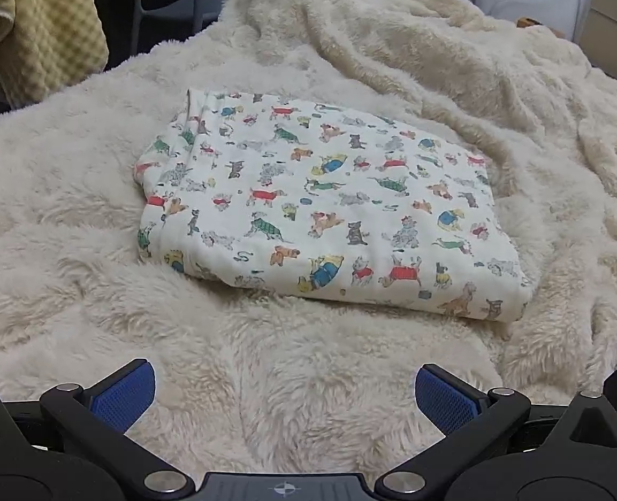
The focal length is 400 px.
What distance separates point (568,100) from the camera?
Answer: Around 54 cm.
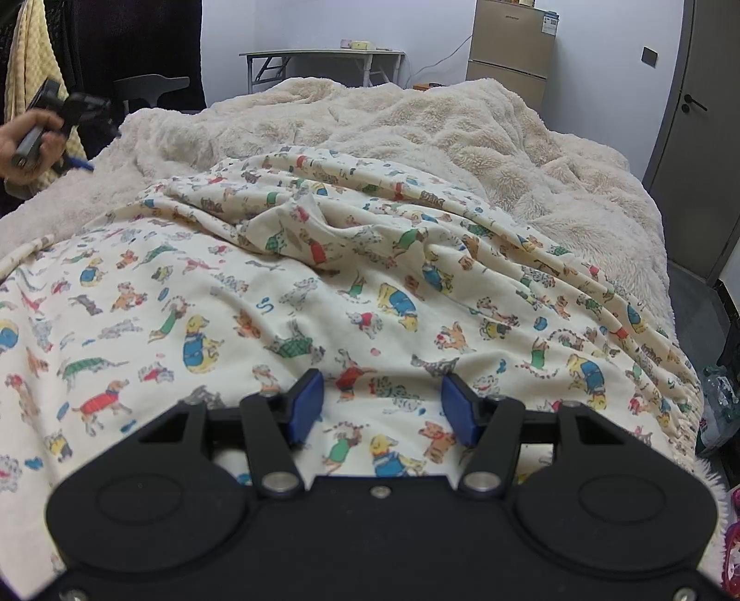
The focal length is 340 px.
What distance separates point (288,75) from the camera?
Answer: Around 204 cm.
